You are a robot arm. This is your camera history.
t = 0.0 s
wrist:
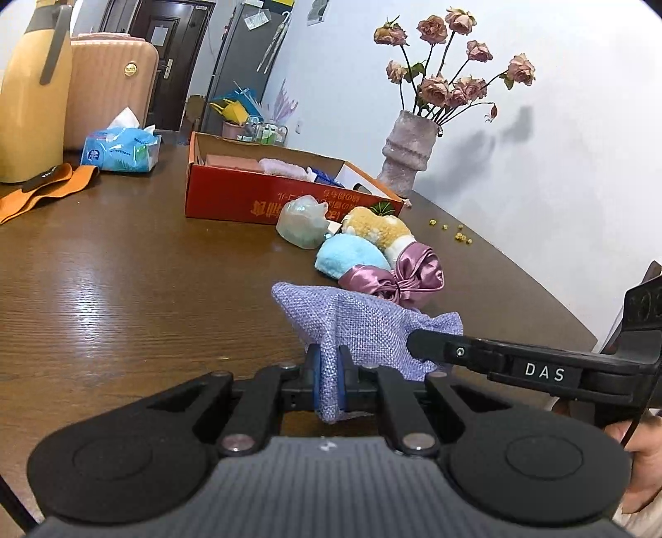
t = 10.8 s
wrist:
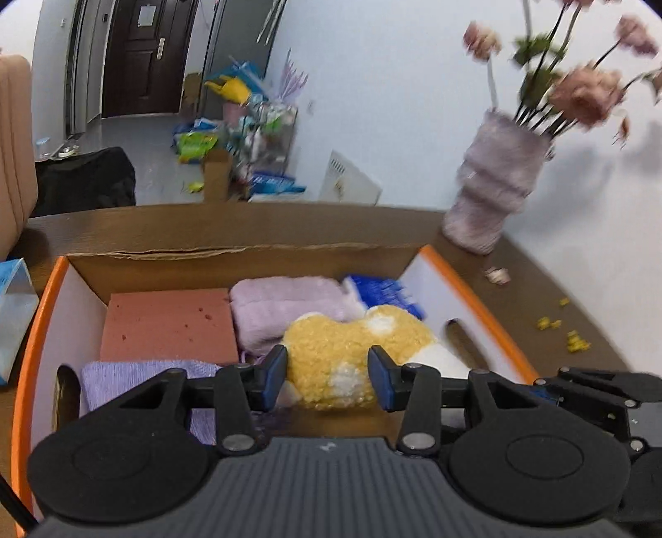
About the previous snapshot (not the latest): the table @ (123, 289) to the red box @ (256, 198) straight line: 210 millimeters
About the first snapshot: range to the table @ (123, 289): 221 millimeters
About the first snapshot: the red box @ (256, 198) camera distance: 380 millimeters
